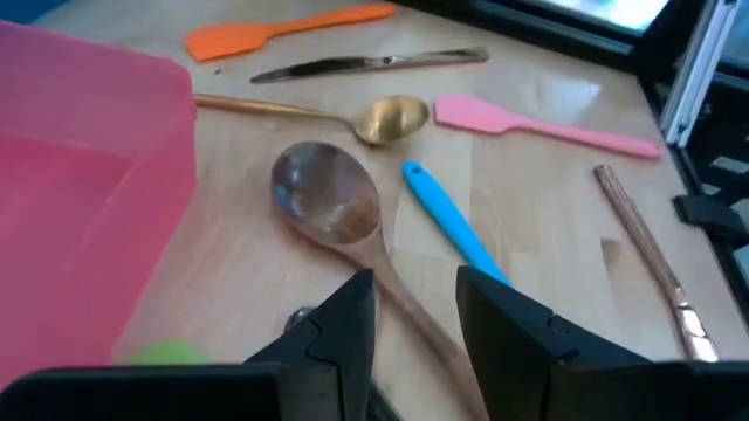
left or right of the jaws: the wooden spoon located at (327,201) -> left
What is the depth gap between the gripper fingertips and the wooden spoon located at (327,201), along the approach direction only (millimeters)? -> 105 mm
